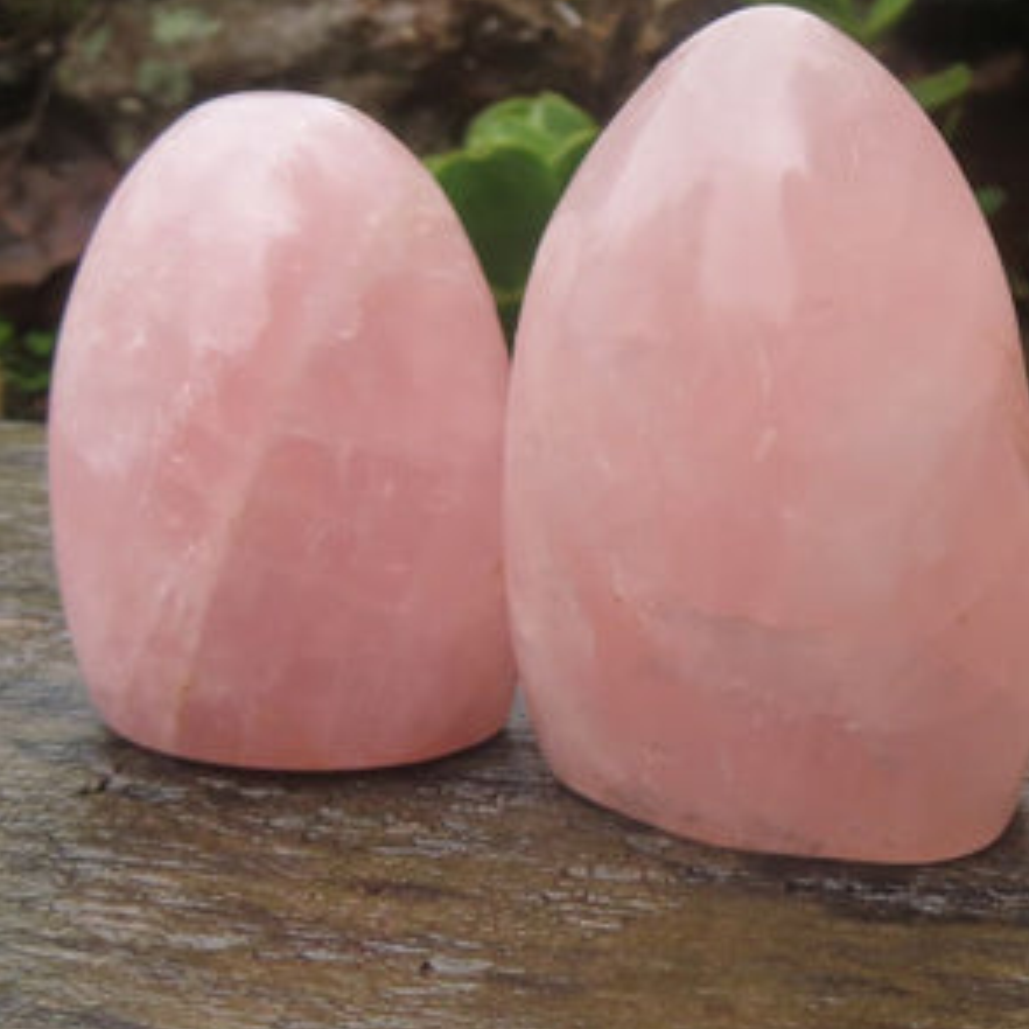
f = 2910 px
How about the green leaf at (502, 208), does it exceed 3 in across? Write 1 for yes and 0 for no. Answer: 0
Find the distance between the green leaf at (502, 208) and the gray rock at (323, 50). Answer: Roughly 15.9 in.
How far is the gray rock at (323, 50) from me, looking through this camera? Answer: The gray rock at (323, 50) sits about 46.1 in away.
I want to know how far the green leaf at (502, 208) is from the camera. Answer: Depth: 31.3 in.
